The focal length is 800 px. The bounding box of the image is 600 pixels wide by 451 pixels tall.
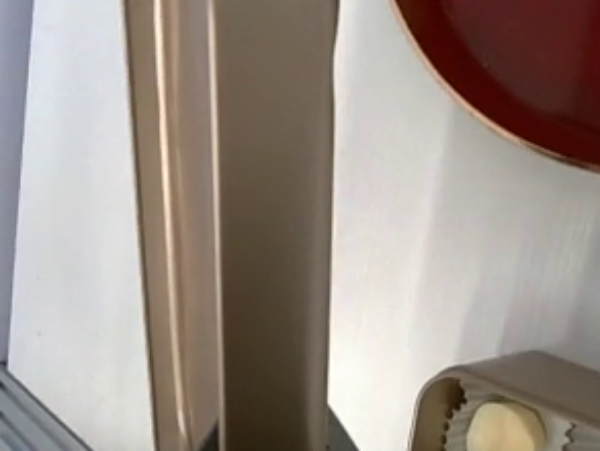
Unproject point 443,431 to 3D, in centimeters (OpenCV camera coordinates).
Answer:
(6.3, 9.0, 34.3)

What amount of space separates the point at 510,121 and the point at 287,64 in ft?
0.890

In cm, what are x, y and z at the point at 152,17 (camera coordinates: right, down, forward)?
(-4.2, -5.9, 23.5)

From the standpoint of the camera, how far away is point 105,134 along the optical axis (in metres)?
0.602

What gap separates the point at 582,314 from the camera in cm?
33.1

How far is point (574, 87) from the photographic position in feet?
1.084

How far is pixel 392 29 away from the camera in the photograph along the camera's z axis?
0.404 meters

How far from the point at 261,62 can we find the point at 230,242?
1.7cm

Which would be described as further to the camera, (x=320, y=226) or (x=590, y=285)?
(x=590, y=285)

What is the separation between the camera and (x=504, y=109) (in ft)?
1.112

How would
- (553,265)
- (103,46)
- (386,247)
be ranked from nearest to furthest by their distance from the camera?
(553,265) < (386,247) < (103,46)

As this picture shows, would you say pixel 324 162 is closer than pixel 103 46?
Yes

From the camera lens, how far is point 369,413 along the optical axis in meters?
0.417

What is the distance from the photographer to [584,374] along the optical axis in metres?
0.321

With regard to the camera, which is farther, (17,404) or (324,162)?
(17,404)

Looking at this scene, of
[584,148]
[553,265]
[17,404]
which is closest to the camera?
[584,148]

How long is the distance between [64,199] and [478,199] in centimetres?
39.3

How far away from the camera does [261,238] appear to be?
0.257 ft

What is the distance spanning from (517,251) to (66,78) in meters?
0.422

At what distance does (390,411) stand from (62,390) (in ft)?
1.196

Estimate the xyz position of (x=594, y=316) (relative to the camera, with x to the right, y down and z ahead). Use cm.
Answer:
(12.1, 3.8, 32.6)

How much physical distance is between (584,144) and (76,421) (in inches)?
19.23

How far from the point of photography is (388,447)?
1.337ft
